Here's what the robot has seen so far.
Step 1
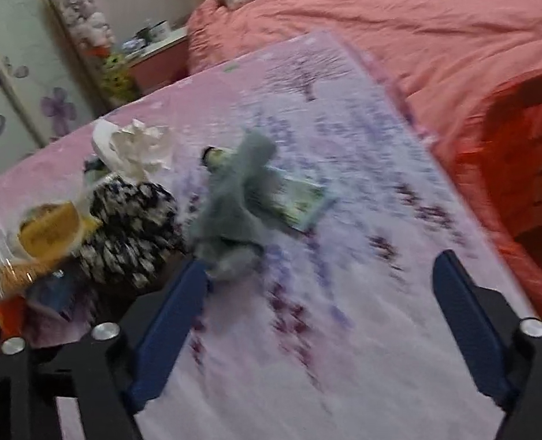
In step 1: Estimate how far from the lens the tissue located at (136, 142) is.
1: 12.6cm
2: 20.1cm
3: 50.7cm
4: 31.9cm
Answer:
4
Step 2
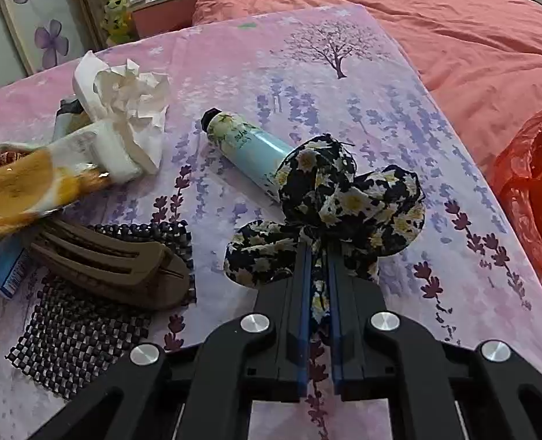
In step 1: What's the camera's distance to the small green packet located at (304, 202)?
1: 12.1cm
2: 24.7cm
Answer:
2
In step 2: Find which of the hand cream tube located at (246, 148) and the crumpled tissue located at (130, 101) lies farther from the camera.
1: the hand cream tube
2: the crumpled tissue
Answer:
2
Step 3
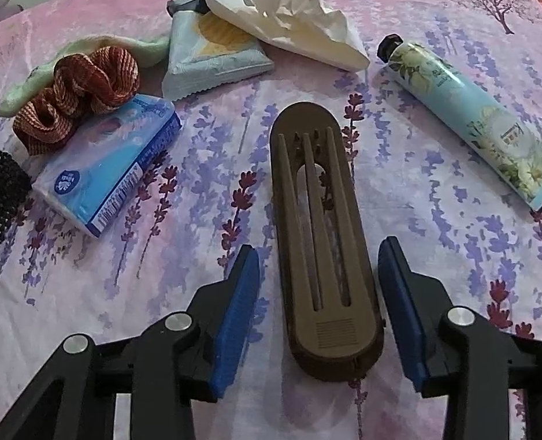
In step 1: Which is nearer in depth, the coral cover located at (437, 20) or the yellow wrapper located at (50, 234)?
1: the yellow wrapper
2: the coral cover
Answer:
1
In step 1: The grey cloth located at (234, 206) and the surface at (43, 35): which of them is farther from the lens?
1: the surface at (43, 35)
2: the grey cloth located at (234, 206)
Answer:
1
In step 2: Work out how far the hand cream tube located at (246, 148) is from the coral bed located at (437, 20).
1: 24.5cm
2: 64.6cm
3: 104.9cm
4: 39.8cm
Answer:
3
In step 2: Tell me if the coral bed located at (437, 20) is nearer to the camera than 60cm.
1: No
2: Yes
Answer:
1
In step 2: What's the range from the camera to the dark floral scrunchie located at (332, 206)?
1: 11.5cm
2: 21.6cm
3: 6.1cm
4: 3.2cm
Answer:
1
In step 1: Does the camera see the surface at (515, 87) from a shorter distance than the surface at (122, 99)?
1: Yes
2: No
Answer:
1
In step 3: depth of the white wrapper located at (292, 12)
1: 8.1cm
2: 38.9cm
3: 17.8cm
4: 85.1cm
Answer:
3
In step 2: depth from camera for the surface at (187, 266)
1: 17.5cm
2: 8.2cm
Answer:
1
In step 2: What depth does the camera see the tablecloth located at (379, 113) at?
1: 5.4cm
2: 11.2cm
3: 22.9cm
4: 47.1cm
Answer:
3
